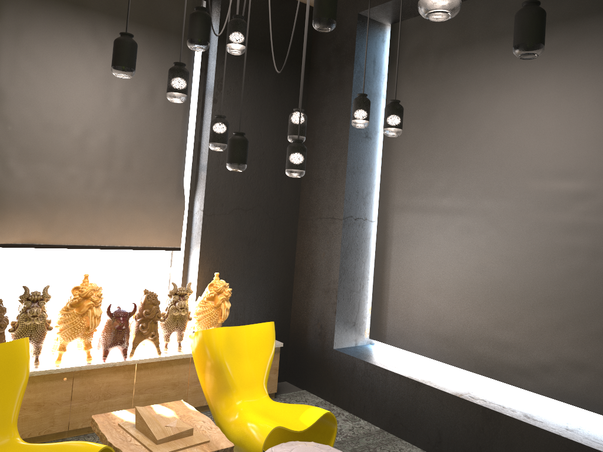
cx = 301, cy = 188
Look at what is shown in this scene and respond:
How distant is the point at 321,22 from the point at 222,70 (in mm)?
18974

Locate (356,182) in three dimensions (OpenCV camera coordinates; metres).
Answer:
(0.53, -0.05, 5.01)

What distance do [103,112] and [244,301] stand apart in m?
2.17

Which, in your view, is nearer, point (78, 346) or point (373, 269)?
point (78, 346)

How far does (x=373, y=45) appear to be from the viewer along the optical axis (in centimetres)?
514

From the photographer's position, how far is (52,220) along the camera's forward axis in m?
4.19

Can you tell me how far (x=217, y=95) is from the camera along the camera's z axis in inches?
191

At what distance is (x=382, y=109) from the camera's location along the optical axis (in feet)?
17.1

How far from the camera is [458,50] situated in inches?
180

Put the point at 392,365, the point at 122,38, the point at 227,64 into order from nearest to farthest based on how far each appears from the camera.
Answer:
the point at 122,38
the point at 392,365
the point at 227,64

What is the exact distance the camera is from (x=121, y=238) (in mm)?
4532

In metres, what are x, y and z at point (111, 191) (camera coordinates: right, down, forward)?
(-1.63, 0.03, 4.47)

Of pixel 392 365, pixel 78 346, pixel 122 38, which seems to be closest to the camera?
pixel 122 38

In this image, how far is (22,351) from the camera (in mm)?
2985

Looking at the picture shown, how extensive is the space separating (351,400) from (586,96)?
311cm

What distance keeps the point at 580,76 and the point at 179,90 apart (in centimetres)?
279

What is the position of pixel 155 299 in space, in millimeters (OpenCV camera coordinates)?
(-1130, 865, 4038)

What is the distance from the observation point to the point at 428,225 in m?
4.65

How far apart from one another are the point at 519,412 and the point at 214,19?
4135mm

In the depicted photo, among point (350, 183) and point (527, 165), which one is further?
point (350, 183)

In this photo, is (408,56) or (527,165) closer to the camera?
(527,165)

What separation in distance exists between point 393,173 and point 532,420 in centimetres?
241

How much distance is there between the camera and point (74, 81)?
169 inches
